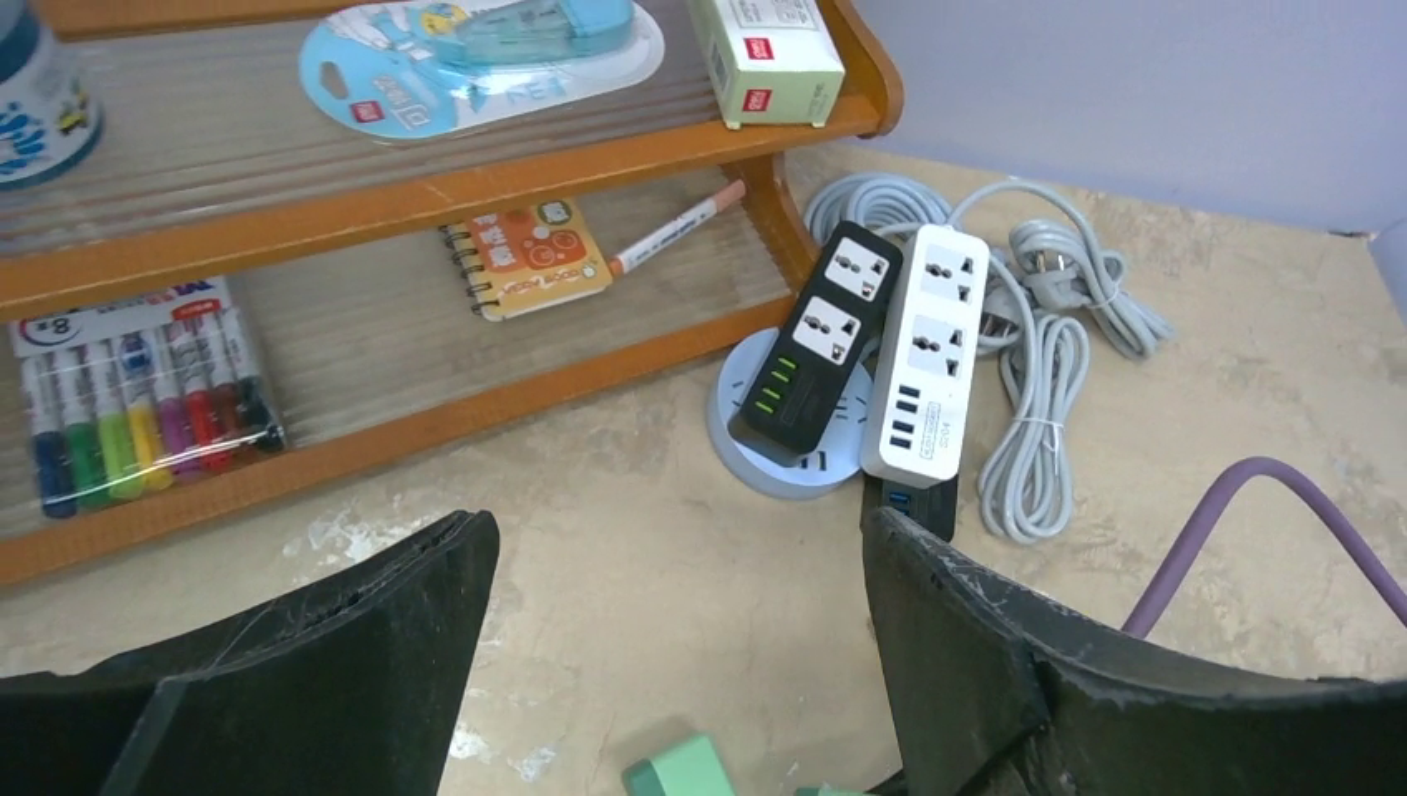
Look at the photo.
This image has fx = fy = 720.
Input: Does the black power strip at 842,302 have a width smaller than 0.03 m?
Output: no
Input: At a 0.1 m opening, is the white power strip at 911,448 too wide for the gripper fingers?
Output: no
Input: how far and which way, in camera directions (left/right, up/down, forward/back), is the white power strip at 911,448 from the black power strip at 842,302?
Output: right 0.034 m, down 0.087 m, back 0.029 m
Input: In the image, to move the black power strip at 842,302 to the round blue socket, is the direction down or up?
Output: down
